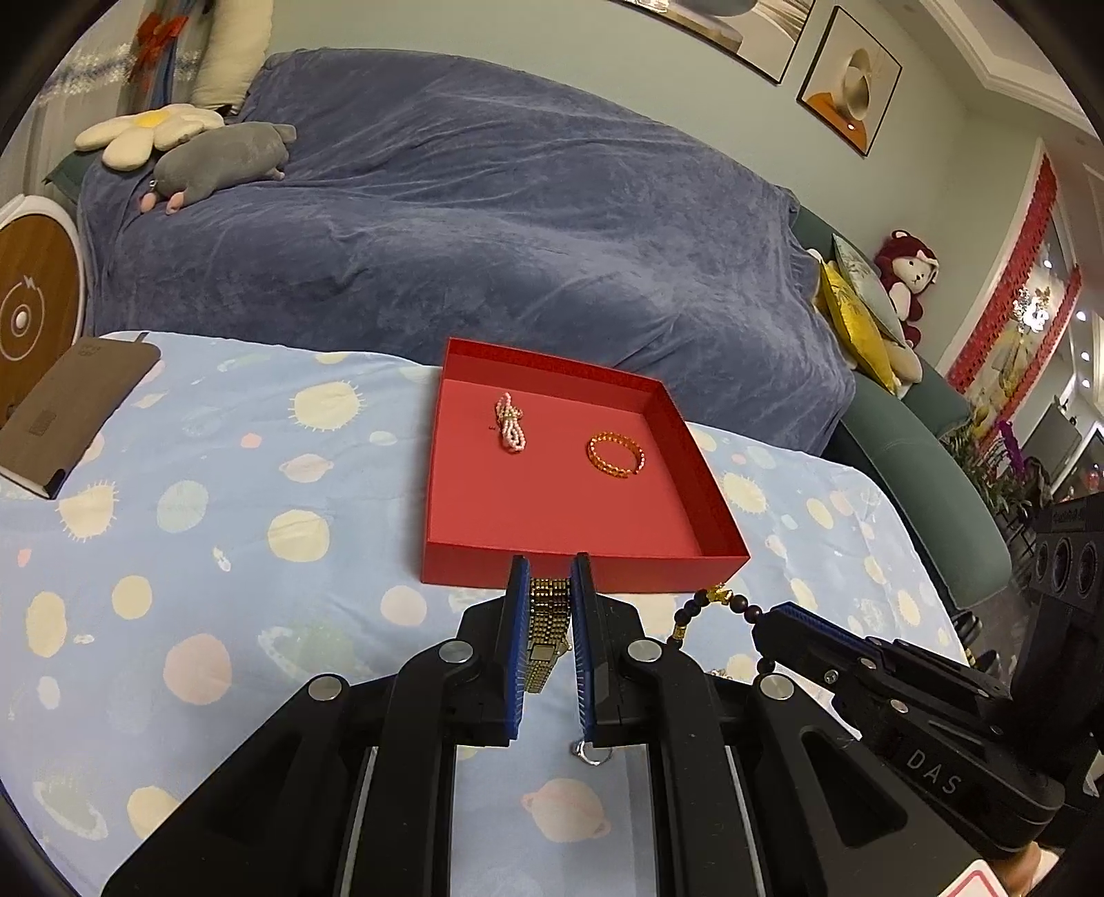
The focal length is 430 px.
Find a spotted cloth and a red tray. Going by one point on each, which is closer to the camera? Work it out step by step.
Spotted cloth: pixel (232, 543), depth ~ 22.1 cm
Red tray: pixel (653, 530), depth ~ 36.4 cm
Depths: 22.1 < 36.4
Closer: spotted cloth
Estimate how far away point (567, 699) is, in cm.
23.5
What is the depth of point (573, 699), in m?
0.24
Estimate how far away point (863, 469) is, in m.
1.00
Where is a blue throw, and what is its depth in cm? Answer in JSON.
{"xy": [450, 194], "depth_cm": 93.5}
